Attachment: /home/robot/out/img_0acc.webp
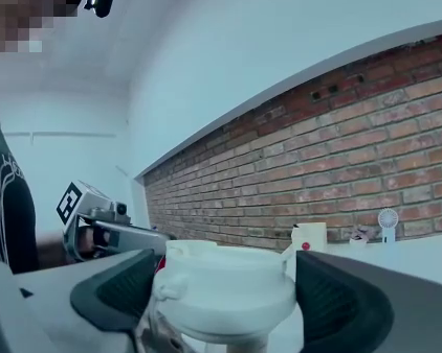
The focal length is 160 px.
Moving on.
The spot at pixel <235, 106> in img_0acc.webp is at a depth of 70.5 cm.
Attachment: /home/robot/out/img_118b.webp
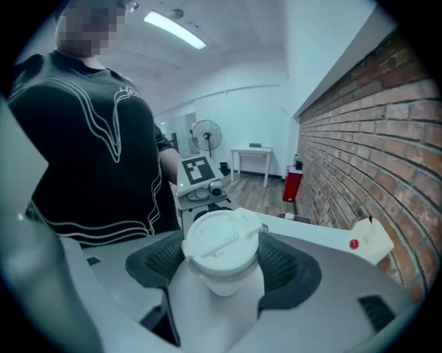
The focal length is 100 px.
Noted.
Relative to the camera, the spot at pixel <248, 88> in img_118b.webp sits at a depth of 183.4 cm.
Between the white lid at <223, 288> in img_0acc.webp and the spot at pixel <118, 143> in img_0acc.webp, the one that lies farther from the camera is the spot at pixel <118, 143> in img_0acc.webp.
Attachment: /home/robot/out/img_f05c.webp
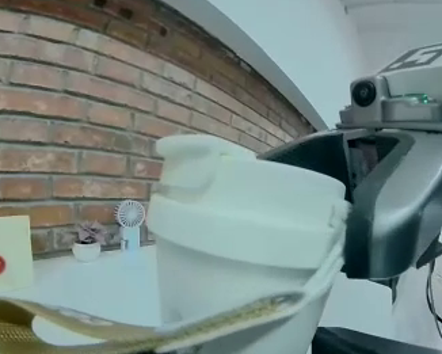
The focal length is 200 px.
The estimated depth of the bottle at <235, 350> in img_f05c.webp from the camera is 4.7 cm.
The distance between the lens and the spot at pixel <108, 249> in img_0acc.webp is 15.4 cm.
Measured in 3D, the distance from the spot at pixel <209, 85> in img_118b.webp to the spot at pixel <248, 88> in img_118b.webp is 108.3 cm.
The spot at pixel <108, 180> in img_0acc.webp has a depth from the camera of 197.7 cm.
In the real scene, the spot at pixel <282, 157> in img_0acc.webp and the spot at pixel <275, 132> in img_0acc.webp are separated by 12.9 cm, point to point.
